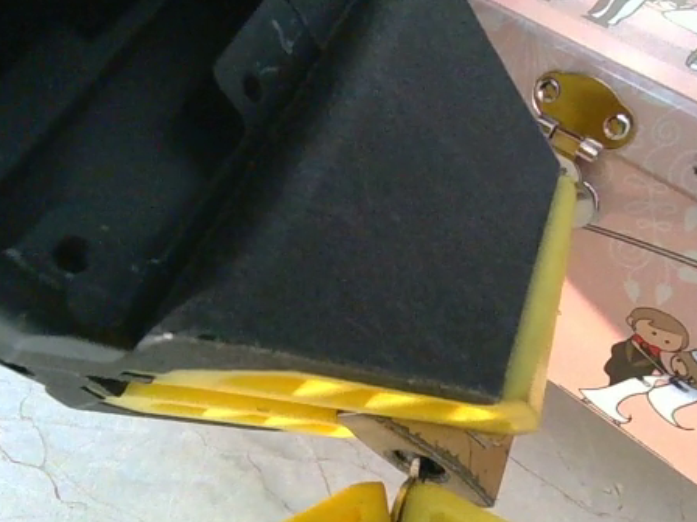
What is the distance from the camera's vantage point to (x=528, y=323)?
6.8cm

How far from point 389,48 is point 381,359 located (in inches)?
1.31

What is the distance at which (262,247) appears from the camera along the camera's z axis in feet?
0.166

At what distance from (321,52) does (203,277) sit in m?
0.031

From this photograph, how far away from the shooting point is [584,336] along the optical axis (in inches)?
6.04

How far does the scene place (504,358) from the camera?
0.064m

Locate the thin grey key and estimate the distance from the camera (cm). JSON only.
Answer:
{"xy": [408, 485], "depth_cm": 8.8}

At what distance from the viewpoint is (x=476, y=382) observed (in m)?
0.060

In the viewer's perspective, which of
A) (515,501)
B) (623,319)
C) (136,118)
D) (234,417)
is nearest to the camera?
(136,118)

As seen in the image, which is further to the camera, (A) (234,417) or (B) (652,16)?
(B) (652,16)

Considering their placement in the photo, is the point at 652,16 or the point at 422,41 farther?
the point at 652,16

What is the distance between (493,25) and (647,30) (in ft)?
0.119

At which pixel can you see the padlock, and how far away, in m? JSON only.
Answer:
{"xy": [469, 459], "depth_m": 0.088}

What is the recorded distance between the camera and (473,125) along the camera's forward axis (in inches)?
2.76

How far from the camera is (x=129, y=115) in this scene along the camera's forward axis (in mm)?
56

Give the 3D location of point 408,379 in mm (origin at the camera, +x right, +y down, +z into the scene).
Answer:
(6, 11, 56)

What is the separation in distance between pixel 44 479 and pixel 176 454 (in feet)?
0.125

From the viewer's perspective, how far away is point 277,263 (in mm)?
51

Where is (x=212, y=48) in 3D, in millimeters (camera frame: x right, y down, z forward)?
(-13, -21, 63)
